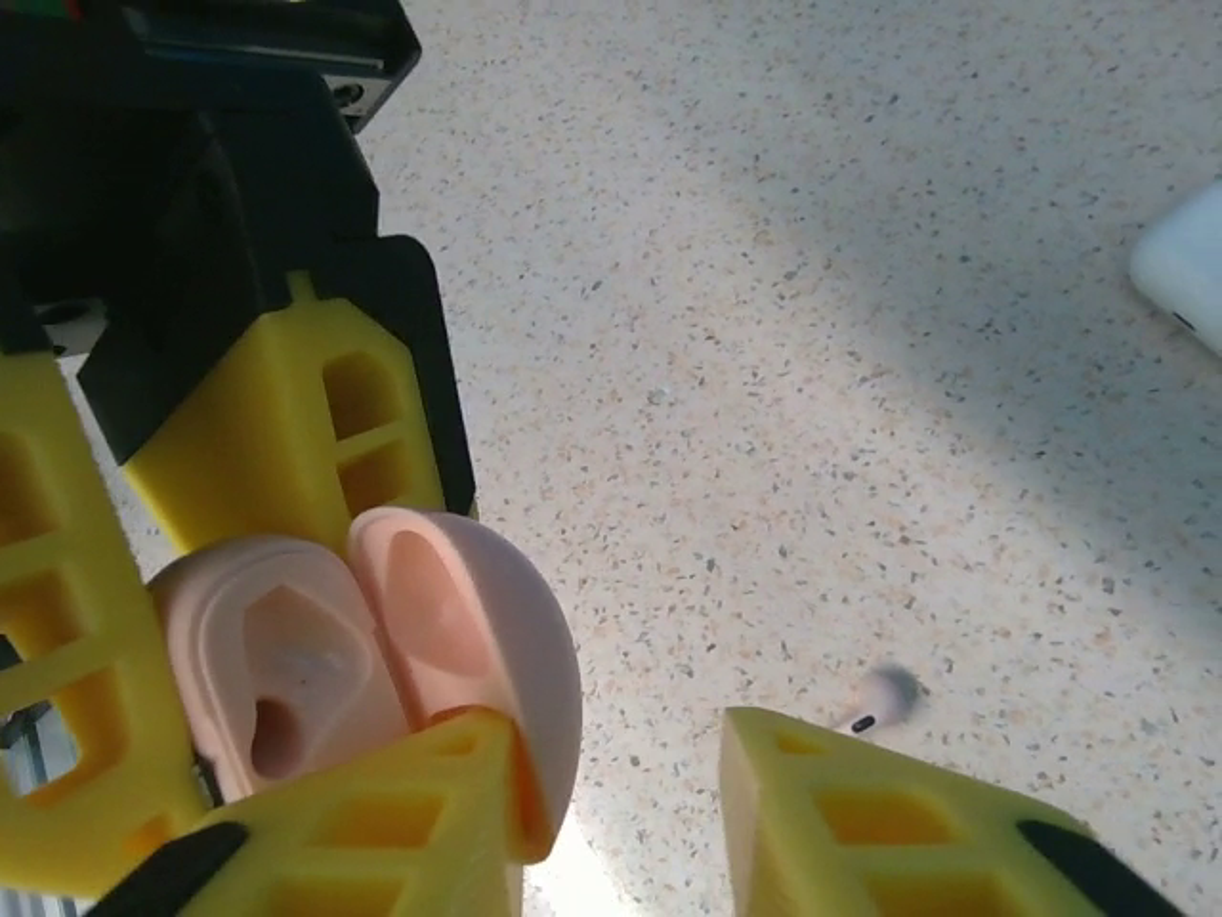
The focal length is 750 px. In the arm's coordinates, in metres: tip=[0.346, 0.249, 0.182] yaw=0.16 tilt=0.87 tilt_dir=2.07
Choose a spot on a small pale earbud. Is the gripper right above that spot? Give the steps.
Small pale earbud: pixel (888, 692)
Going straight down, the gripper lands at: (624, 743)
Gap right in the picture ≈ 0.023 m
Gap up in the picture ≈ 0.013 m
Picture right, in the arm's axes = (cos(yaw), sin(yaw)) = (cos(0.16), sin(0.16)) = (0.987, 0.159)
Picture up, in the arm's axes = (-sin(yaw), cos(yaw)) = (-0.159, 0.987)
Move = gap right × picture right + gap up × picture up = 0.023 × (0.987, 0.159) + 0.013 × (-0.159, 0.987) = (0.021, 0.016) m
Target = tip + move = (0.346, 0.249) + (0.021, 0.016) = (0.367, 0.265) m
Length of the move = √(0.021² + 0.016²) = 0.026 m
Lined up (within 0.02 m)? 0.026 ≥ 0.02, so no
